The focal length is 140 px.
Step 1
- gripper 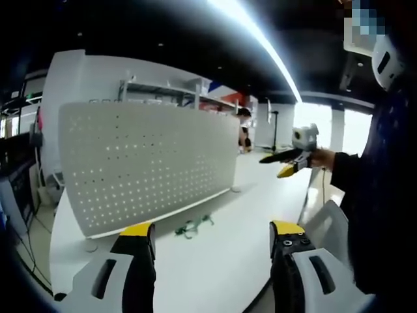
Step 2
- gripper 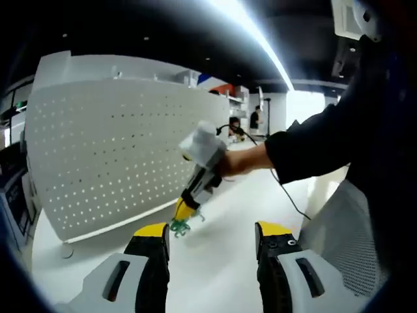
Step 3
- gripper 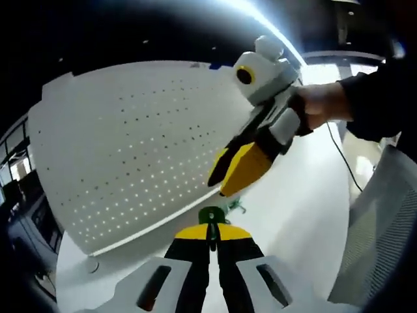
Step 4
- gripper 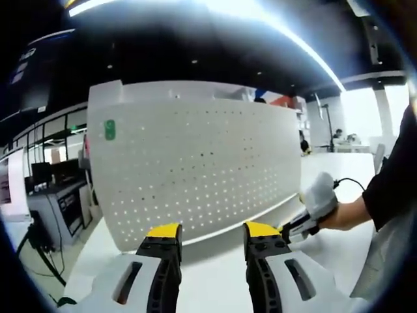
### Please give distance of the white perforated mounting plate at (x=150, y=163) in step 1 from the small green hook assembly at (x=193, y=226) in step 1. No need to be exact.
roughly 24 cm

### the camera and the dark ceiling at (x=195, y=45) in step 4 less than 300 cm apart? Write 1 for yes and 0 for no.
1

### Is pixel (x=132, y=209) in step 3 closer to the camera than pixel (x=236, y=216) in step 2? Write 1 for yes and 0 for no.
1

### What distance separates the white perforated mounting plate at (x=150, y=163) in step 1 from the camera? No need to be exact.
roughly 37 cm

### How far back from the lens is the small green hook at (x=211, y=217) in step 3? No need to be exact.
roughly 12 cm

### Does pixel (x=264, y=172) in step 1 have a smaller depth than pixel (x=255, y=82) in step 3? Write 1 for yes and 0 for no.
0

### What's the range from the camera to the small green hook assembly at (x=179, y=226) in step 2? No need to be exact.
roughly 29 cm

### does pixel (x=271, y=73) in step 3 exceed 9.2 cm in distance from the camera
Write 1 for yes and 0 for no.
1

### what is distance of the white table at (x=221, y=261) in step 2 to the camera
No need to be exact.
roughly 22 cm

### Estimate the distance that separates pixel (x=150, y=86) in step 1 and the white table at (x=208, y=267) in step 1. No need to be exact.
roughly 261 cm

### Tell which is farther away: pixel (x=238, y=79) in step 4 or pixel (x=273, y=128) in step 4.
pixel (x=238, y=79) in step 4

